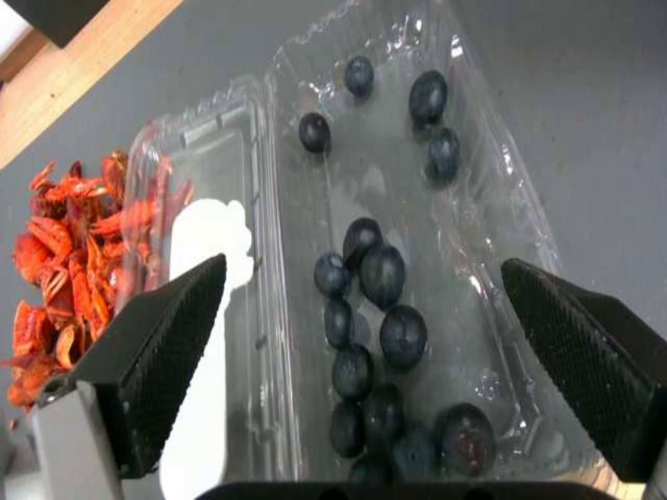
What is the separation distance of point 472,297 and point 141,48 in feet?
1.318

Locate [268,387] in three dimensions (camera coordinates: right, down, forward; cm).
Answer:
(-3.5, 5.2, 17.4)

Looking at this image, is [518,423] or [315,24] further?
[315,24]

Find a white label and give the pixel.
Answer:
(206, 239)

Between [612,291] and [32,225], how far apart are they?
1.316ft

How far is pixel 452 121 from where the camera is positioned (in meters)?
0.173

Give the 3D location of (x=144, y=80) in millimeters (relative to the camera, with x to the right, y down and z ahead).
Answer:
(-197, -132, 344)

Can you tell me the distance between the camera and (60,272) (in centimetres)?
24.9

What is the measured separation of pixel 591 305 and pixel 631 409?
0.021m

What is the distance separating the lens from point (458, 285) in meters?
0.148

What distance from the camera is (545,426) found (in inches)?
4.74

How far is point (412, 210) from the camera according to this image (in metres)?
0.168

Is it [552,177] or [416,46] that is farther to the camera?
[416,46]

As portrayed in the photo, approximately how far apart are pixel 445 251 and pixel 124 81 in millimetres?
378

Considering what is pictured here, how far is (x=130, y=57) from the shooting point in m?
0.375

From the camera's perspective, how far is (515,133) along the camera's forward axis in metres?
0.156

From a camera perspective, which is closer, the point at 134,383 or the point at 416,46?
the point at 134,383

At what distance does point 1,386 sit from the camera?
285 millimetres
